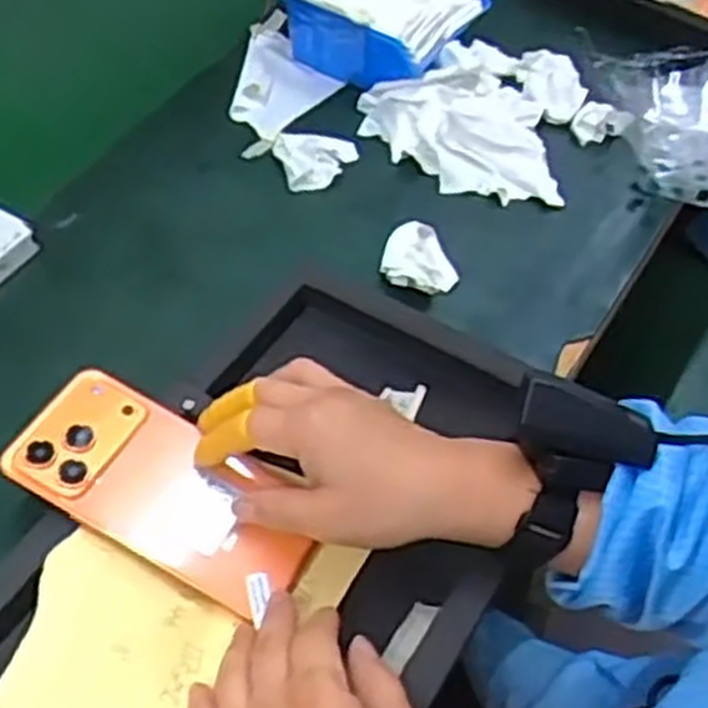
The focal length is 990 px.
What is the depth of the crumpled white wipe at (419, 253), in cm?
65.7
